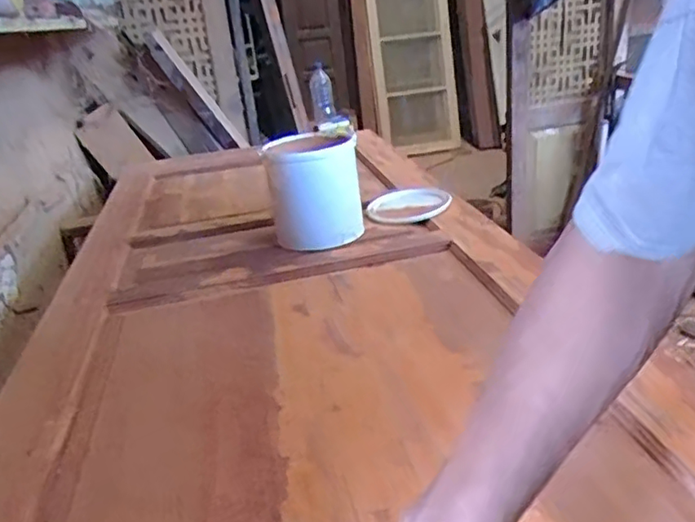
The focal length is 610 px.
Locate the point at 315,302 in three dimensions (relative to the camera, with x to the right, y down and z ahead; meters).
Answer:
(-0.053, 0.068, 1.001)

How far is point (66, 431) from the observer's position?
29.15 inches

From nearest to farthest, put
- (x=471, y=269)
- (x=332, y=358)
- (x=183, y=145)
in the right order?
(x=332, y=358), (x=471, y=269), (x=183, y=145)

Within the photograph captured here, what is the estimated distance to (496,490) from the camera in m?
0.298

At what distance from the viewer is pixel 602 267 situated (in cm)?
33.3

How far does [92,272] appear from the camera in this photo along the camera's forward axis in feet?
3.877

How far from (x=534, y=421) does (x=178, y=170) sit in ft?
5.862

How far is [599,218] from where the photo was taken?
0.327 metres

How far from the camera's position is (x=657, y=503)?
528mm

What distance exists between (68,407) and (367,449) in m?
0.397

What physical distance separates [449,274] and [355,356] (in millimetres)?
278

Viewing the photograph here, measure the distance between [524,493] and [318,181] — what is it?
0.901m

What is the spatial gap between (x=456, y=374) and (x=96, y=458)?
0.427 m

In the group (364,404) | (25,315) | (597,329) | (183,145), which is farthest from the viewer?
(183,145)

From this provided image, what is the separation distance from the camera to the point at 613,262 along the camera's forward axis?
333mm

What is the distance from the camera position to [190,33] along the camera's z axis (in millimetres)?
2688

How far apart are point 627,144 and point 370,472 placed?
0.425 meters

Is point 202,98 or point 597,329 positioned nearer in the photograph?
point 597,329

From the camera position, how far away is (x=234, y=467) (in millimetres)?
649

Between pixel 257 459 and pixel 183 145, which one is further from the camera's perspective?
pixel 183 145

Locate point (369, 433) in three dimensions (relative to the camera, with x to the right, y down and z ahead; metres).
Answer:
(0.025, 0.193, 0.680)

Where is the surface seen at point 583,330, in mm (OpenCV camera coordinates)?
(126, 37, 325)
